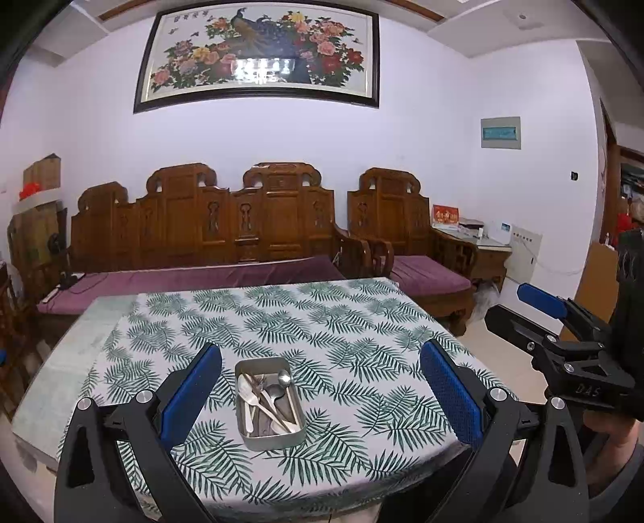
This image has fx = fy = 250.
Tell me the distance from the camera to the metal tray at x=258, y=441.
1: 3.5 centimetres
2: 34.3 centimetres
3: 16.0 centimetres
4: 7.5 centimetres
2
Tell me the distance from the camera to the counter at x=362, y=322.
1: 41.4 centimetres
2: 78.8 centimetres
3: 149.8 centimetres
2
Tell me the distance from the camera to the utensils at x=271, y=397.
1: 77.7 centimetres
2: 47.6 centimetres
2
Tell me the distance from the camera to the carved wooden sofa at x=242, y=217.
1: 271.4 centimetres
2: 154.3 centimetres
2
